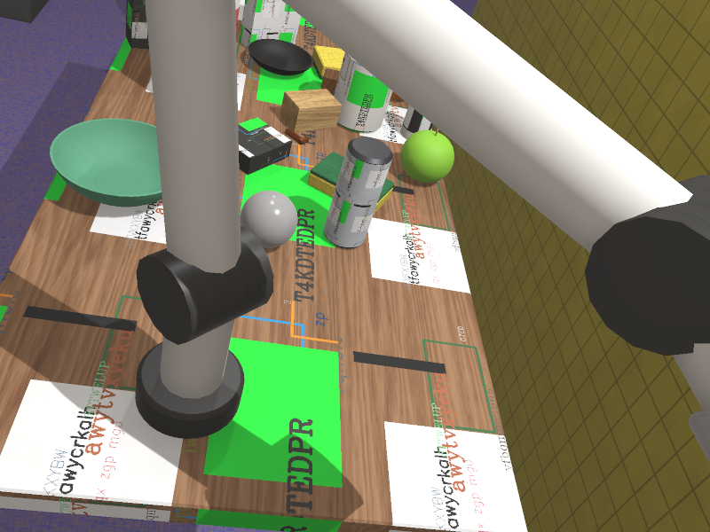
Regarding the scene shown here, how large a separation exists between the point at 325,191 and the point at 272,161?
87 mm

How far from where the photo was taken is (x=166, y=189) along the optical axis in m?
0.463

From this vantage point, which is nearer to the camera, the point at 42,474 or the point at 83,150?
the point at 42,474

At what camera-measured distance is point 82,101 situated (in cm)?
248.1

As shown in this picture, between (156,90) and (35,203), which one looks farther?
(35,203)

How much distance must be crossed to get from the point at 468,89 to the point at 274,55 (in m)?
0.896

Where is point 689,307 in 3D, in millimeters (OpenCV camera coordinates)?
(156, 19, 315)

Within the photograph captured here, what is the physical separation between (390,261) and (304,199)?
5.72 inches

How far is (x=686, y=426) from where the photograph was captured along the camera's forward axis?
79.1 centimetres

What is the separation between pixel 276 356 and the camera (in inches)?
26.80

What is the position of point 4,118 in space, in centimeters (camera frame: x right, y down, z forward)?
(-118.8, -50.2, 229.2)

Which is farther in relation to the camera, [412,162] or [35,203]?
[35,203]

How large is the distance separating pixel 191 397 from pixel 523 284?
32.81 inches

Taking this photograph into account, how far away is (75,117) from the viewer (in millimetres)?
2399

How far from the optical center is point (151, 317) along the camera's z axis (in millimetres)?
524

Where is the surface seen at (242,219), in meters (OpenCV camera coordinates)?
(-0.127, -0.053, 0.766)

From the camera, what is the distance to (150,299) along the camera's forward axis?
513 millimetres

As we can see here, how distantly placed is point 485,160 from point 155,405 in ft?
1.186

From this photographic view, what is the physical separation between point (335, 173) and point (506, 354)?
57.9 cm

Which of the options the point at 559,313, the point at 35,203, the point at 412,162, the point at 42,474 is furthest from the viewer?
the point at 35,203

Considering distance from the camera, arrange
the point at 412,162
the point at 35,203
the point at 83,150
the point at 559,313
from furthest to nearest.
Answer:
the point at 35,203, the point at 559,313, the point at 412,162, the point at 83,150

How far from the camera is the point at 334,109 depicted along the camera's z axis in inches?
39.97

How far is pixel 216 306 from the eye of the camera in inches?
19.38
